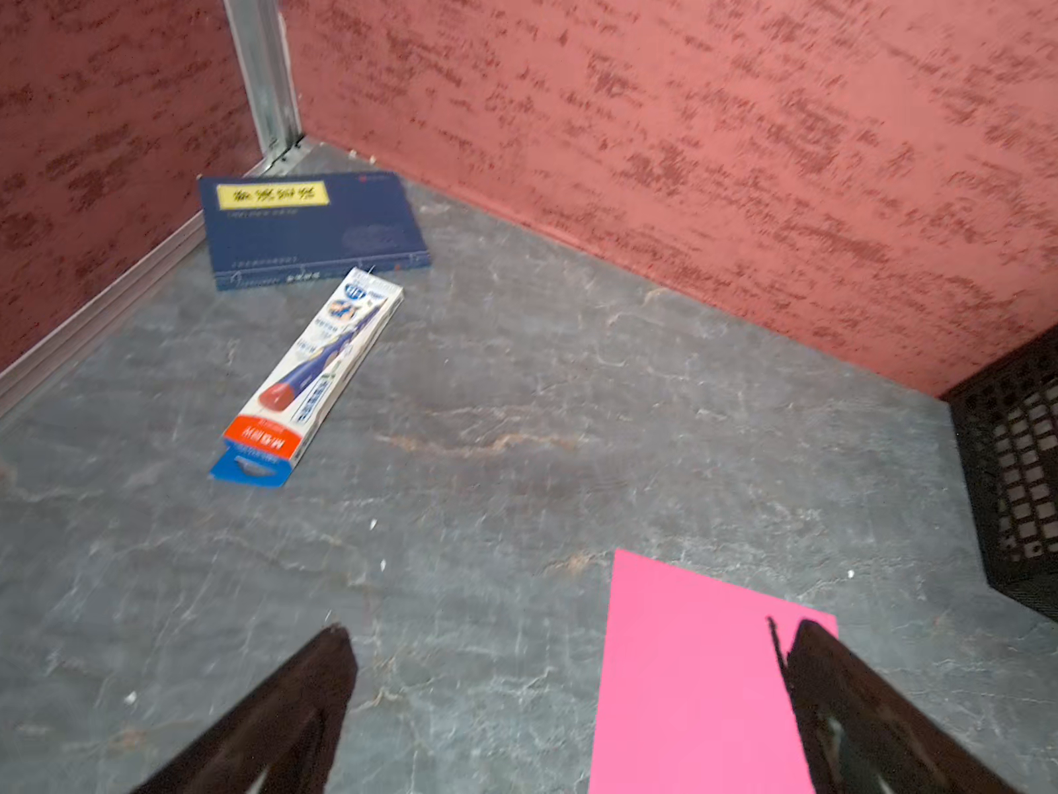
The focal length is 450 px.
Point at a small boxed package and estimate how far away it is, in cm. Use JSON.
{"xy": [267, 437], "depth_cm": 31.7}
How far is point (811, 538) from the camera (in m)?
0.430
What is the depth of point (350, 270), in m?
0.426
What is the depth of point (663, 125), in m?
0.453
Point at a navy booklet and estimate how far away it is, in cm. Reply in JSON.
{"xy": [298, 227], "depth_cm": 43.1}
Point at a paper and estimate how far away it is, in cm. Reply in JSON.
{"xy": [695, 718], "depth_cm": 31.9}
